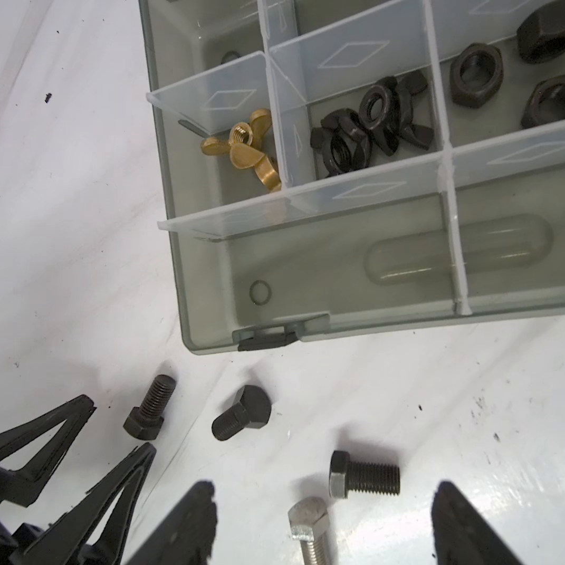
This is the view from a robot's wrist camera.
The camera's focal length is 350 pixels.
Question: Which side of the black screw at pixel 145,420, left or right in the image, would need padding to protect it from a sideways knock against the silver screw at pixel 307,515?
A: left
B: right
Answer: B

Question: Would a person facing the camera see the black screw at pixel 145,420 to the right of the silver screw at pixel 307,515?
A: no
B: yes
Answer: B

Question: If you spun the picture half a turn, which of the silver screw at pixel 307,515 or the black screw at pixel 145,420 would sit lower in the frame?
A: the silver screw
B: the black screw
Answer: B

Question: If rows were numbered upward starting from the bottom edge, which of the black screw at pixel 145,420 or the silver screw at pixel 307,515 would be in a higher-numbered row?
A: the silver screw
B: the black screw
Answer: B

